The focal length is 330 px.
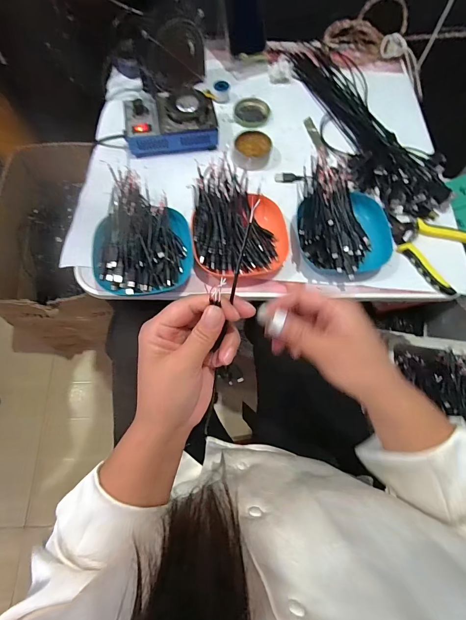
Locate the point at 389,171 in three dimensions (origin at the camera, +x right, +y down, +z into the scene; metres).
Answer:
(0.262, -0.232, 0.551)

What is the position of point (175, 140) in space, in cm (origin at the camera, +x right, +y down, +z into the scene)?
(-9.6, -28.3, 54.9)

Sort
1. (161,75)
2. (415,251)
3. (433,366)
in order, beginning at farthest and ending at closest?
(433,366), (161,75), (415,251)

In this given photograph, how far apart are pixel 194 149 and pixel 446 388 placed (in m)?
0.641

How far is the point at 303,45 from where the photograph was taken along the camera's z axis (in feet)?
2.204

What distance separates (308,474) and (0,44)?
3.272 feet

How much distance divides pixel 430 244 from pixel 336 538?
1.469 feet

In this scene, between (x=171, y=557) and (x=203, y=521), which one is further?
(x=203, y=521)

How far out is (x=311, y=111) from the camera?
0.617 m

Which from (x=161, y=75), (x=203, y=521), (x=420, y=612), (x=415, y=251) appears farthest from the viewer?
(x=161, y=75)

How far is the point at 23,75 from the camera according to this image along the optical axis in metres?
0.750

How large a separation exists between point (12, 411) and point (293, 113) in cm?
100.8

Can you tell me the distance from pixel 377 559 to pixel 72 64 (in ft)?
3.013

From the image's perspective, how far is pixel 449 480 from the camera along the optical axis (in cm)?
29.1

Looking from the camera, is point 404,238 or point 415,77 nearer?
point 404,238

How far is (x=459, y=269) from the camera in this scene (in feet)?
1.645

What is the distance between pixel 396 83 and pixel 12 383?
1167 millimetres

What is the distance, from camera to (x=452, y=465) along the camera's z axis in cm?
28.9

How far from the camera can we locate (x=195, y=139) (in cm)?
55.4

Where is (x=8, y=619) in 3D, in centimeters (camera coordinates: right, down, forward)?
(-17.7, 24.4, 25.9)

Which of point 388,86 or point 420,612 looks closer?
point 420,612

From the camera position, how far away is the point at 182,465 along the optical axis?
0.446 m

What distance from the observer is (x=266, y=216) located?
51.8 centimetres
